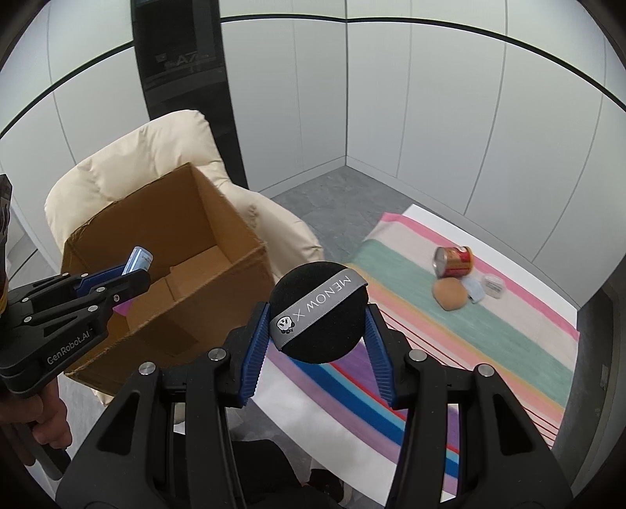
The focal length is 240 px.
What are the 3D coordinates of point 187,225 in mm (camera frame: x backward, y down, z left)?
(-445, -42, 260)

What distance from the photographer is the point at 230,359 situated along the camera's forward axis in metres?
0.07

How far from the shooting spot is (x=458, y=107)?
81.6cm

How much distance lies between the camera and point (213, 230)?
1.606 ft

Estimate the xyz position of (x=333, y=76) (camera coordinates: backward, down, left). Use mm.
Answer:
(-1138, -978, -112)

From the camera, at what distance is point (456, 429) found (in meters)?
0.22

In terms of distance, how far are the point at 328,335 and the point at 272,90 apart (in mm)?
1205

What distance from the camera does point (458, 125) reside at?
86.7cm

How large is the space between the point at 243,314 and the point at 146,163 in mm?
482

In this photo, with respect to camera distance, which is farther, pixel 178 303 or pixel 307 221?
pixel 307 221

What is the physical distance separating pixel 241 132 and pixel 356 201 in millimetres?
727

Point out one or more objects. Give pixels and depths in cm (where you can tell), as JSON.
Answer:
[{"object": "grey MENOW band", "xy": [319, 311]}, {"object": "striped cloth", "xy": [489, 341], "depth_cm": 30.1}, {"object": "small white jar", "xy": [493, 286], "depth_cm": 34.5}, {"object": "tipped red can", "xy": [454, 260], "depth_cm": 36.7}, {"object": "box", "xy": [219, 235]}, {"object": "tan puff", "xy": [450, 294], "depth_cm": 35.9}]

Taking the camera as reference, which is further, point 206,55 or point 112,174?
point 206,55

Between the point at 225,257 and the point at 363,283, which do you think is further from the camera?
the point at 225,257

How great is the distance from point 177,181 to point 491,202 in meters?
1.24

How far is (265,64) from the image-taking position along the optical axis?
0.87 meters

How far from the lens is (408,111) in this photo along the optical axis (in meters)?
1.04

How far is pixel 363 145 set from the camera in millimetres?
1415
